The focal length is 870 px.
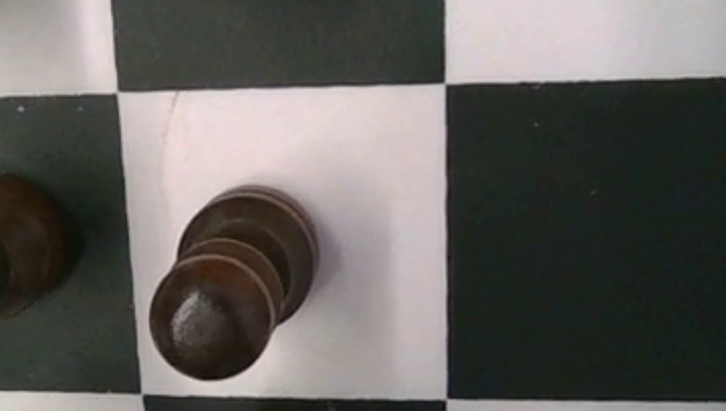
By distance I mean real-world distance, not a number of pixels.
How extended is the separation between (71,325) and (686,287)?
0.236 ft

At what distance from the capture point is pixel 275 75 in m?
0.096

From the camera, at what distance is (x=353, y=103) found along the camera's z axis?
0.318 ft

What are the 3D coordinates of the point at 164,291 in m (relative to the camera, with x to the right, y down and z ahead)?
(-0.018, 0.008, 0.076)

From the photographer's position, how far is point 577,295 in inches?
3.97

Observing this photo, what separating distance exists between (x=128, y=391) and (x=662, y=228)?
6.6 cm

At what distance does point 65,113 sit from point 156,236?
0.018 m

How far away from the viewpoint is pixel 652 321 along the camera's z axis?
101mm

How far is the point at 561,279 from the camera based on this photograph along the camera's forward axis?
10.0 centimetres

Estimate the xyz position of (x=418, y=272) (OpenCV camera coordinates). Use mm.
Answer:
(6, 8, 101)

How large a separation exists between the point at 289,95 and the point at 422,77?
1.5cm

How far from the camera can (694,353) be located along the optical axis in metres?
0.102

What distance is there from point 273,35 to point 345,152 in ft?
0.050

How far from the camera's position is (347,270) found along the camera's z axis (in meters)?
0.101

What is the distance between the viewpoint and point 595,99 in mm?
96

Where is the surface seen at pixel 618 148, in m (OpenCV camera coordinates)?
(0.027, -0.006, 0.097)

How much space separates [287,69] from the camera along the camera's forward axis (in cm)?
9.6

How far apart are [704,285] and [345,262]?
40 mm
